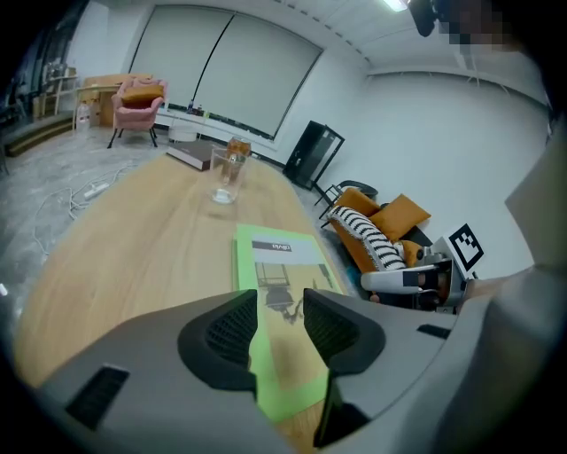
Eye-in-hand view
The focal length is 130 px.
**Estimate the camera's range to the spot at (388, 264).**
0.73 meters

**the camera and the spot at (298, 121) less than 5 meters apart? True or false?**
True

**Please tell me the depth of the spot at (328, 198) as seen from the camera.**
2.34 meters

